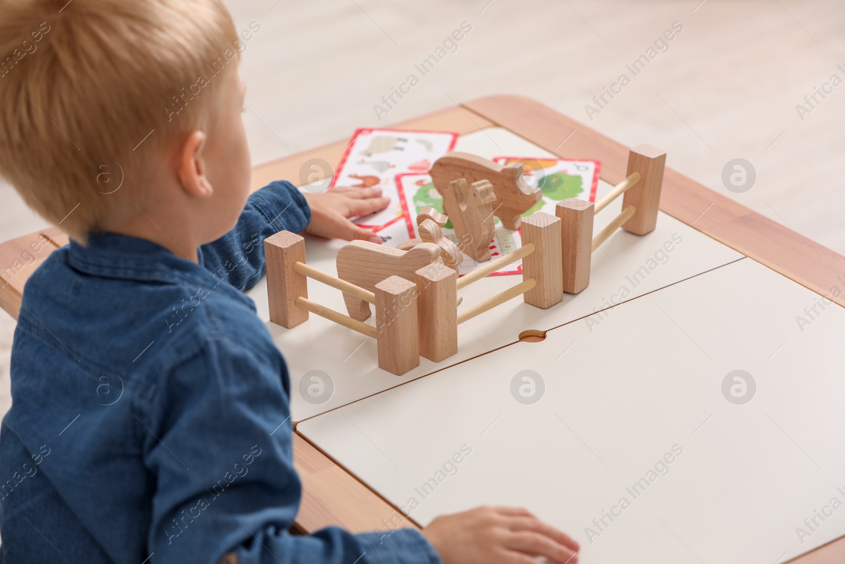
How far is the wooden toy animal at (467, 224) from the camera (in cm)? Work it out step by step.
Endpoints: (482, 179), (478, 261)
True span ≈ 7.0 cm
Span in pixels = √((482 - 478)² + (261 - 179)²) = 82 px
Focal length ≈ 2190 px
Depth = focal length · true span / span in pixels = 2190 · 7.0 / 82 = 187.0 cm
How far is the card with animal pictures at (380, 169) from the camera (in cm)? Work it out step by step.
Endpoints: (449, 132), (376, 232)
True span ≈ 11.5 cm
Span in pixels = √((449 - 376)² + (232 - 132)²) = 124 px
Depth = focal length · true span / span in pixels = 2190 · 11.5 / 124 = 203.1 cm
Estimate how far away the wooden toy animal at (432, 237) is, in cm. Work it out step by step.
Endpoints: (397, 246), (458, 270)
True span ≈ 5.4 cm
Span in pixels = √((458 - 397)² + (270 - 246)²) = 66 px
Depth = focal length · true span / span in pixels = 2190 · 5.4 / 66 = 179.2 cm
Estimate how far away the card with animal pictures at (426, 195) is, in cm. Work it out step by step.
Endpoints: (399, 195), (521, 271)
True span ≈ 12.8 cm
Span in pixels = √((521 - 399)² + (271 - 195)²) = 144 px
Depth = focal length · true span / span in pixels = 2190 · 12.8 / 144 = 194.7 cm
